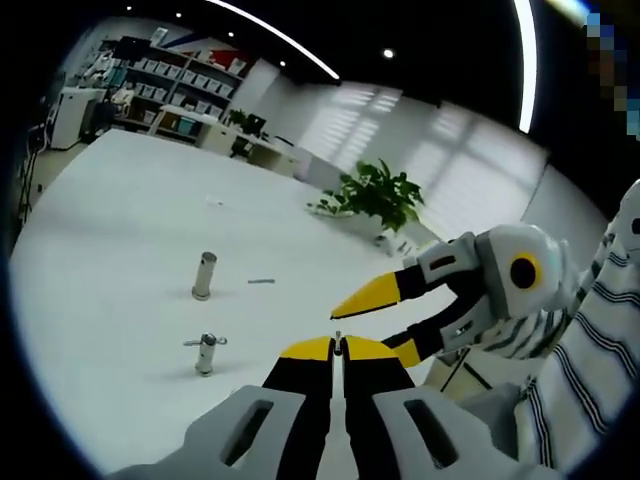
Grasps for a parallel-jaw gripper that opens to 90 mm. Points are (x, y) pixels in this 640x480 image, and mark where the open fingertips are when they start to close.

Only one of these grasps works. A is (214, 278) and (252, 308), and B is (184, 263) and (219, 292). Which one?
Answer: B

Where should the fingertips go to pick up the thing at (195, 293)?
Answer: [[189, 280], [218, 270]]

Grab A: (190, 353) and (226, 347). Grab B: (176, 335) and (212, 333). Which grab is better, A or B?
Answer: A

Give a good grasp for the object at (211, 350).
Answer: [[202, 383], [210, 329]]

